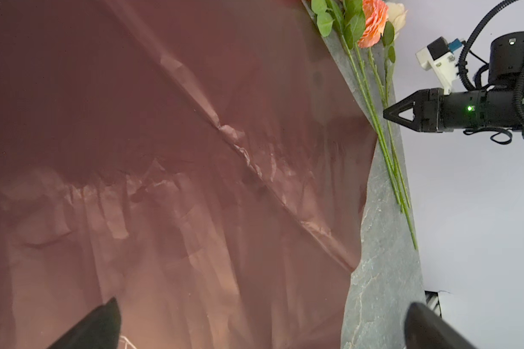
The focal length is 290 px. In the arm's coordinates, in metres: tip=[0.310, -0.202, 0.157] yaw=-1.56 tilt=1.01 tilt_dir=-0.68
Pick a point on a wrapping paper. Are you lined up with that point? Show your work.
Wrapping paper: at (105, 127)
Going straight down, the gripper lands at: (96, 280)
Gap right in the picture ≈ -0.006 m (measured parallel to the ground, though from here the point appears right of the landing spot)
Gap up in the picture ≈ 0.098 m
Picture right, in the arm's axes = (cos(yaw), sin(yaw)) = (cos(-1.56), sin(-1.56)) = (0.011, -1.000)
Picture up, in the arm's axes = (-sin(yaw), cos(yaw)) = (1.000, 0.011)
Move = gap right × picture right + gap up × picture up = -0.006 × (0.011, -1.000) + 0.098 × (1.000, 0.011) = (0.098, 0.007) m
Goal = tip + move = (0.310, -0.202) + (0.098, 0.007) = (0.408, -0.195) m
Distance to move = √(0.098² + 0.007²) = 0.098 m
Lined up (within 0.02 m)? 0.098 ≥ 0.02, so no
